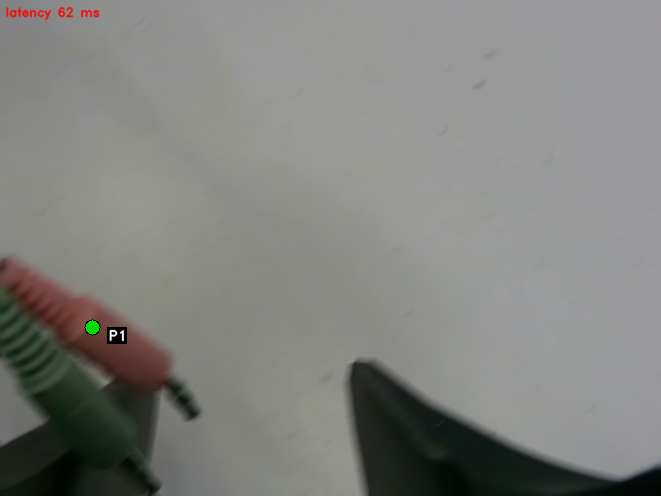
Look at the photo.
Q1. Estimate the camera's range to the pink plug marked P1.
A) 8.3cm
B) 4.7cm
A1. A

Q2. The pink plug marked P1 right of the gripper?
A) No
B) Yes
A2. A

